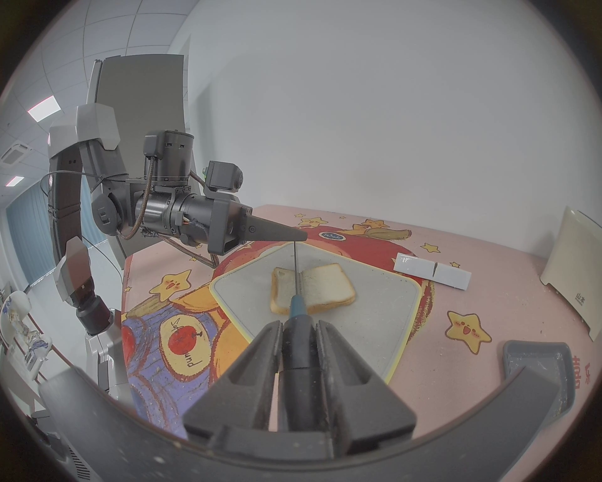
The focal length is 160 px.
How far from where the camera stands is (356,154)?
1.387ft

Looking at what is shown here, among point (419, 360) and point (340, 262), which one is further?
point (340, 262)

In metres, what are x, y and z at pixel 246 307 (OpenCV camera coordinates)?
(-0.066, 0.083, 0.189)

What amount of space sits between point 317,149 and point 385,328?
0.525 meters

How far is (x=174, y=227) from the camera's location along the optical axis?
150 millimetres

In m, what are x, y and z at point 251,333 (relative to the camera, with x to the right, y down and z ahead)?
(-0.050, 0.098, 0.153)

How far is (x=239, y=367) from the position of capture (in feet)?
0.170

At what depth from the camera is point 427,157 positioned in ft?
1.010

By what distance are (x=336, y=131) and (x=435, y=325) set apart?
51.7cm

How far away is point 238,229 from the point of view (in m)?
0.170

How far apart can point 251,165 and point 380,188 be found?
588mm

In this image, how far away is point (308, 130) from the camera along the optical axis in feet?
1.595

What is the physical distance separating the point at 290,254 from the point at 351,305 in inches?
6.00

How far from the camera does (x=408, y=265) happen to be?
0.213 meters

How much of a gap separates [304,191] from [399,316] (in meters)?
0.514

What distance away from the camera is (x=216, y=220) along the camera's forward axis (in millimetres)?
131

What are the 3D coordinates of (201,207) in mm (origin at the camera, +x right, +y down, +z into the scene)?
(-101, -33, 150)

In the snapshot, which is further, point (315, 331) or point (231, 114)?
point (231, 114)

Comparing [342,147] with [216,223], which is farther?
[342,147]

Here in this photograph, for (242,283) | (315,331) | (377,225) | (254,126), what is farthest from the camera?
(254,126)

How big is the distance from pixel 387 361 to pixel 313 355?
9.5 cm

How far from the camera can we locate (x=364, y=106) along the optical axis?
0.352 m

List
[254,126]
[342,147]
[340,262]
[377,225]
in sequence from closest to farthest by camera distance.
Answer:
[340,262], [377,225], [342,147], [254,126]
